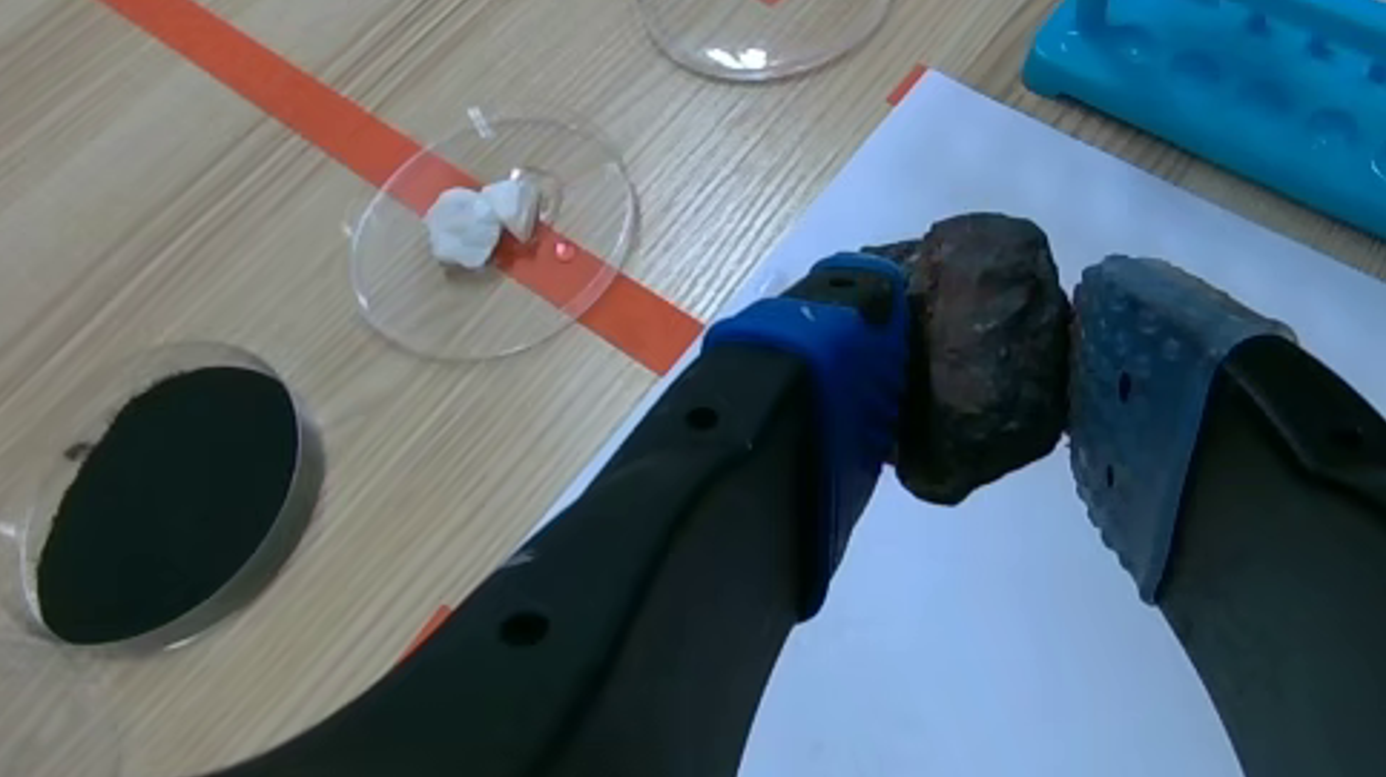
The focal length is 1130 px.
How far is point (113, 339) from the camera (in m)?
0.348
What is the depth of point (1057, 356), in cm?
13.0
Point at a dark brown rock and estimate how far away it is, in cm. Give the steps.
Location: (988, 305)
Opposite edges: (962, 215), (994, 477)
Size in the image = sqrt((994 - 962)^2 + (477 - 215)^2) = 264 px
Real size ≈ 3.1 cm
Depth = focal length * real size / size in the image = 1130 * 3.1 / 264 = 13.3 cm
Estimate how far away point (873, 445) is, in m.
0.132
